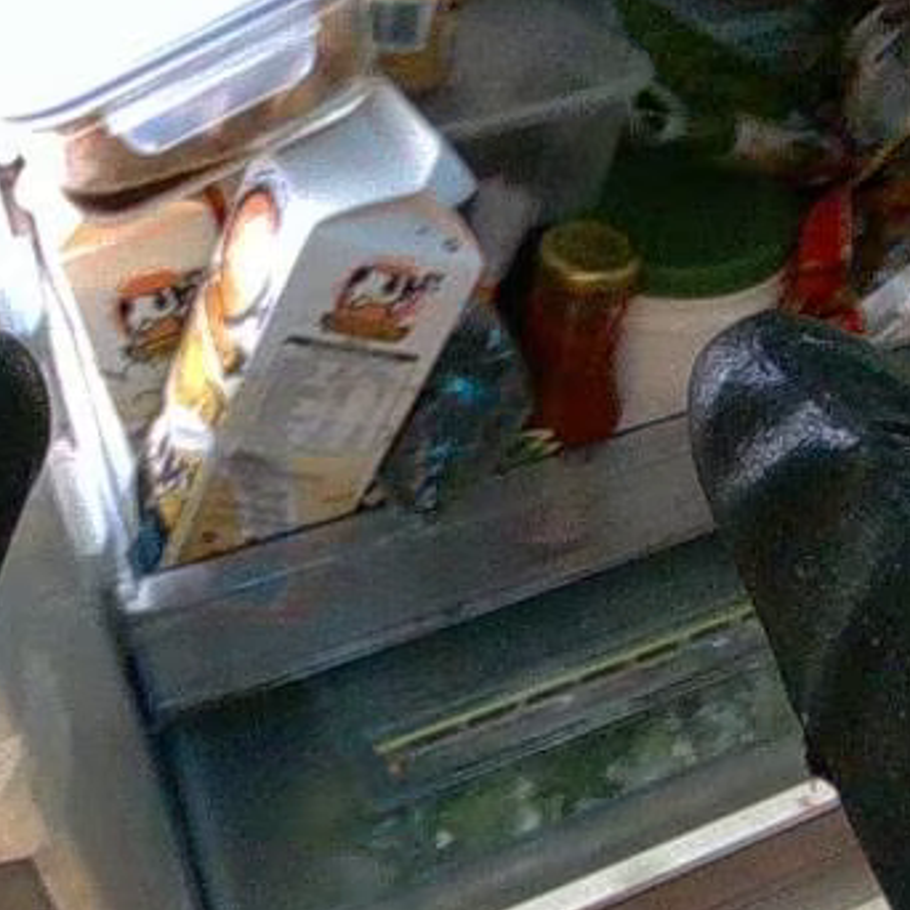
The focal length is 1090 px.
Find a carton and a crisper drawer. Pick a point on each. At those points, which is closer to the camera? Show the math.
Carton: pixel (344, 270), depth ~ 35.4 cm
Crisper drawer: pixel (389, 796), depth ~ 45.1 cm
Comparison: 35.4 < 45.1
Closer to the camera: carton
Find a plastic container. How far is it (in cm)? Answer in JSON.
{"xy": [137, 49], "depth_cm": 32.4}
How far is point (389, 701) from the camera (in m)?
0.48
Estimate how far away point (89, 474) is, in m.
0.42
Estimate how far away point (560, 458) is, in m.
0.44
